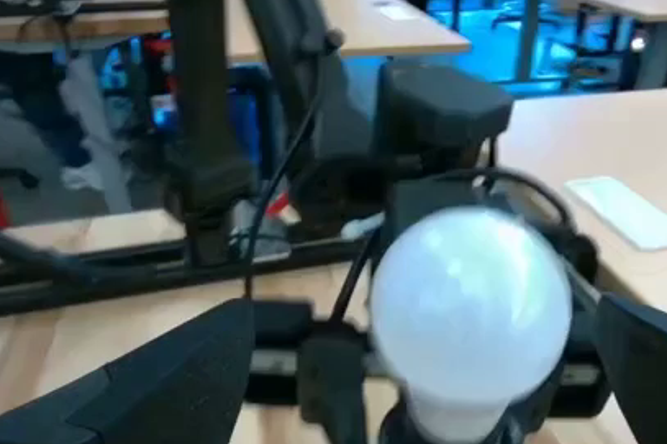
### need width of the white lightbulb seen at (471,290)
Side to side, the width of the white lightbulb seen at (471,290) is about 2.3 inches.

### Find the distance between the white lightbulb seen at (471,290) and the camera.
The white lightbulb seen at (471,290) lies at roughly 5.6 inches from the camera.

